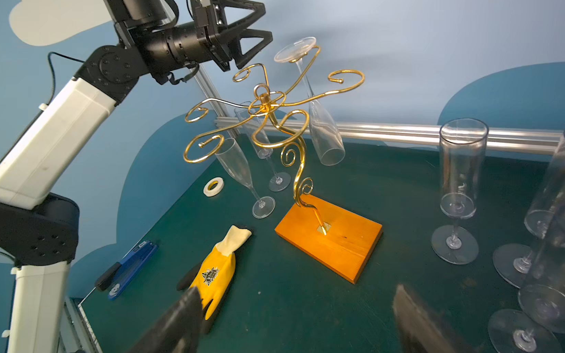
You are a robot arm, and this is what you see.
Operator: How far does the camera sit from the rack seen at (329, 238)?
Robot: About 48.8 centimeters.
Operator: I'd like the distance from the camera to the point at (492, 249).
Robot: About 37.8 centimeters.
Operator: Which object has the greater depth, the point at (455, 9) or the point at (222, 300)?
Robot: The point at (222, 300).
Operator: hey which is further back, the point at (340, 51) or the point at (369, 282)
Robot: The point at (340, 51).
